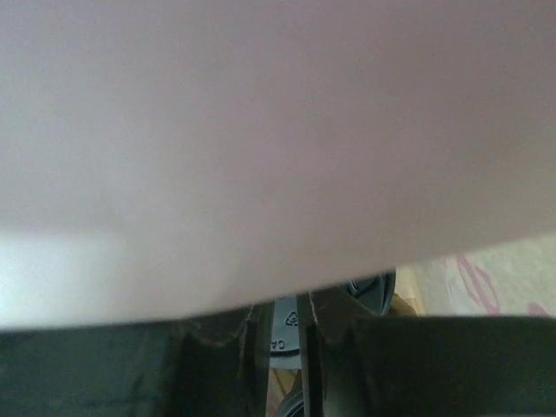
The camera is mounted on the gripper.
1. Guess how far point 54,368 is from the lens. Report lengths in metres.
0.033 metres.
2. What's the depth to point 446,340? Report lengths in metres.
0.033 metres.
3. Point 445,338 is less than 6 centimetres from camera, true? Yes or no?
Yes.
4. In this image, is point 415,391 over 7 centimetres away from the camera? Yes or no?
No.
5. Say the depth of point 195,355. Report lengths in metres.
0.043 metres.
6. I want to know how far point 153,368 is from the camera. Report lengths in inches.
1.4 inches.
